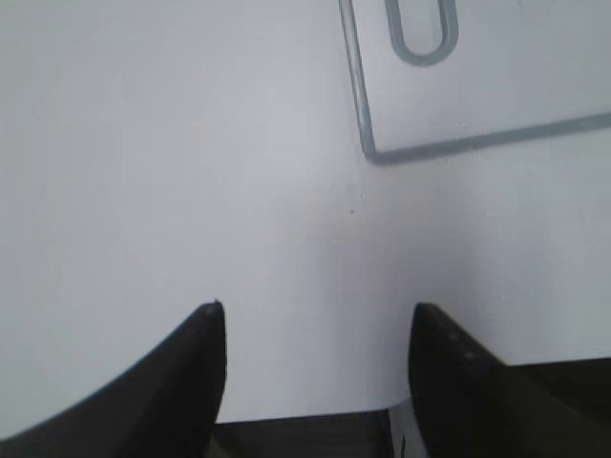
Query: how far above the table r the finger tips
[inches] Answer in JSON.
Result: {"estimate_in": 7.6}
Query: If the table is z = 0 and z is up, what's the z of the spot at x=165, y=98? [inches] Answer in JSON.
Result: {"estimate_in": 0.0}
